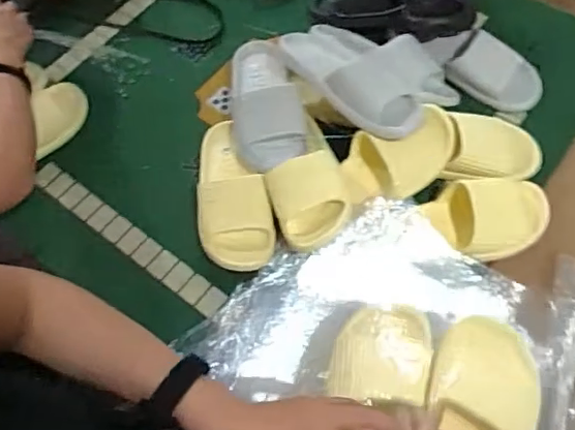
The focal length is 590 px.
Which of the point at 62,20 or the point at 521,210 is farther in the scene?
the point at 62,20

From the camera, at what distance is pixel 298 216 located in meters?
0.76

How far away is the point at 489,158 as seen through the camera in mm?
825

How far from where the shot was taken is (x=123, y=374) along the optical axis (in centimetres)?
47.4

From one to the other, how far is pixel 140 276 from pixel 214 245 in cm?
11.2

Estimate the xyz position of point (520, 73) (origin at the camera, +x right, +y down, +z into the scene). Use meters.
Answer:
(0.348, -0.210, 0.874)

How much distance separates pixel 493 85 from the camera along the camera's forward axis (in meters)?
0.88

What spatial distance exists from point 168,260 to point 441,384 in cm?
40.8

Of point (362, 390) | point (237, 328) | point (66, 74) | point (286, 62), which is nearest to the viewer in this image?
point (362, 390)

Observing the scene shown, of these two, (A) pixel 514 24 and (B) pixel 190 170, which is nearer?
(B) pixel 190 170

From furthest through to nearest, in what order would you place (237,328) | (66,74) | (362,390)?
(66,74) → (237,328) → (362,390)

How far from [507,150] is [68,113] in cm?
65.9

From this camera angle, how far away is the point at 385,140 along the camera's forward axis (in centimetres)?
77.8

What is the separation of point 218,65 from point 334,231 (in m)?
0.37

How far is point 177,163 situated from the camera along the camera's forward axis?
88.0 centimetres

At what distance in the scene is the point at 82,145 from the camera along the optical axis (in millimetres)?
893

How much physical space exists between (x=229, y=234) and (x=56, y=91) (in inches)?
15.16

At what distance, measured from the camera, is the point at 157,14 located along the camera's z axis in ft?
3.29

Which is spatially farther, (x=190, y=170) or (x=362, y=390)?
(x=190, y=170)

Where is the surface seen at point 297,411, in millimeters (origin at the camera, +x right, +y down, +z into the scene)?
(8, 165, 490)

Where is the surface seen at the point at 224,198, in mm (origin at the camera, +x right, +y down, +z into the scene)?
(-84, -22, 791)

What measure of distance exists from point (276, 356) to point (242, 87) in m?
0.42

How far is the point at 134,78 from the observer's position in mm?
945
